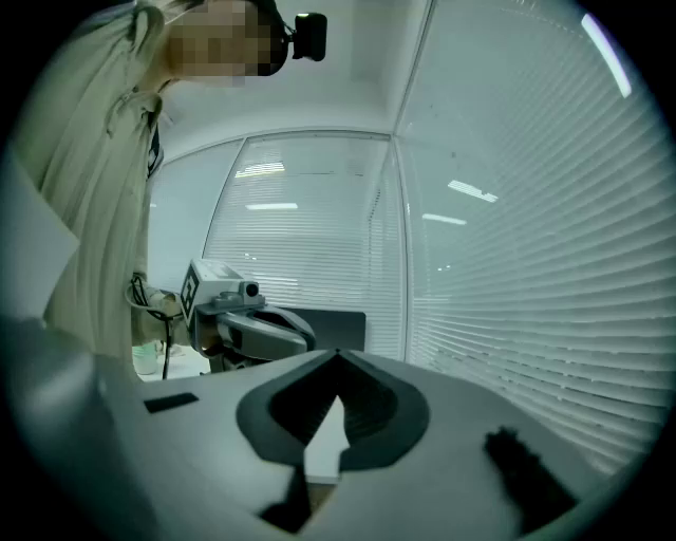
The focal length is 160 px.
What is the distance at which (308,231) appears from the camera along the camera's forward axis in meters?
0.89

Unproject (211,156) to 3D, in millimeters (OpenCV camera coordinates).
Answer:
(-1179, -1032, 1063)

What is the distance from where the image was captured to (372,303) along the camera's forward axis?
801 mm

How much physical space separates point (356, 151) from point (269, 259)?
38.58 inches

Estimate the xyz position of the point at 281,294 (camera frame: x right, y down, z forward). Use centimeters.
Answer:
(-30.5, 13.9, 81.4)

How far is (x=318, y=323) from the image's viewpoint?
757 millimetres

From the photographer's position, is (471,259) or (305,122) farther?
(305,122)

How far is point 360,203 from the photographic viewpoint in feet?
3.04

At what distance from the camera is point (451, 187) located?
0.48 m

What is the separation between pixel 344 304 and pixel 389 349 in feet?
1.07

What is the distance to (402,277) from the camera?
2.656 ft

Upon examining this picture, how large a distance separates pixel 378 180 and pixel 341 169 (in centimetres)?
26.1

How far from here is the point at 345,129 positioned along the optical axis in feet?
3.35

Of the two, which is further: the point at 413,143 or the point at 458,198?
the point at 413,143

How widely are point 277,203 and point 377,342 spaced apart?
3.288ft

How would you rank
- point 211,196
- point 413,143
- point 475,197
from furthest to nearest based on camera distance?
point 211,196 → point 413,143 → point 475,197

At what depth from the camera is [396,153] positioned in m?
0.94

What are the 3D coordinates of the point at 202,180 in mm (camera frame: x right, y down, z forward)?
(-1157, -745, 1001)

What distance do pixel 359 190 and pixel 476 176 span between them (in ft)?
2.29

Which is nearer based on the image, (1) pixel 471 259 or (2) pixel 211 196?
(1) pixel 471 259

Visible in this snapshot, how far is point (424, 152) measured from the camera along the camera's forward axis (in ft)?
2.14

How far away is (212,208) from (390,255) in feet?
4.07

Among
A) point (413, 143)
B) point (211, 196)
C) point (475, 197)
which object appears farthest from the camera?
point (211, 196)
